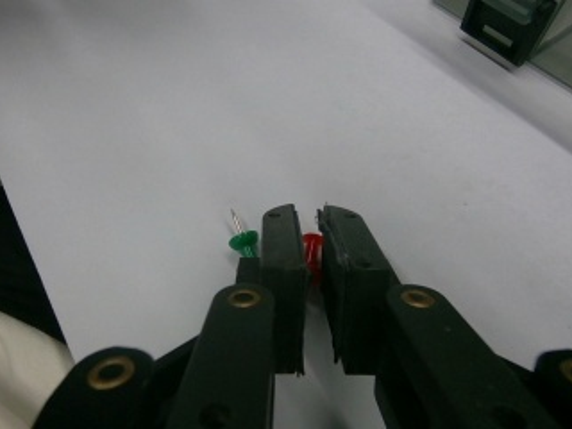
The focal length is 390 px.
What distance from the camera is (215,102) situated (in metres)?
0.148

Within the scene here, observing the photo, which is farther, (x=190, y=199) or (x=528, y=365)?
(x=190, y=199)

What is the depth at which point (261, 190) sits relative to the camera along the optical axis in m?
0.128

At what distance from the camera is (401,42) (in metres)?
0.155

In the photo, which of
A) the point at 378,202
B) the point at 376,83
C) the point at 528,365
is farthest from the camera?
the point at 376,83

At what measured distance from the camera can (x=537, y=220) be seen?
0.382 feet

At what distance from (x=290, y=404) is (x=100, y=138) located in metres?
0.114

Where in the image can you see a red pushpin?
(311, 247)

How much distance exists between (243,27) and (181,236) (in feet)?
0.325

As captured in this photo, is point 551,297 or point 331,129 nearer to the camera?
point 551,297

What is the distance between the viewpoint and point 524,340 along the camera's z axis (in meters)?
0.102

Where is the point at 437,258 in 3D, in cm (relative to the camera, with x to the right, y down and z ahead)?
(4.4, 1.3, 11.4)

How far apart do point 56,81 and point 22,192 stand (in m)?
0.054

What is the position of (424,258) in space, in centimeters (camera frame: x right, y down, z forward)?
(4.0, 1.3, 11.4)

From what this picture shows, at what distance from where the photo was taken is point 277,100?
0.146 m

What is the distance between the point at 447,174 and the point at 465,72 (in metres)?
0.047

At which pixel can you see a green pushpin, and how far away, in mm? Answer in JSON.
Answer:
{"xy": [242, 238], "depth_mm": 96}

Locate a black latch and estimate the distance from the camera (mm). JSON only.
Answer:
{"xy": [512, 22], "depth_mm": 129}

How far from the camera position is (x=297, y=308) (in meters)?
0.075

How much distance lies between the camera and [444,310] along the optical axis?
0.065 m
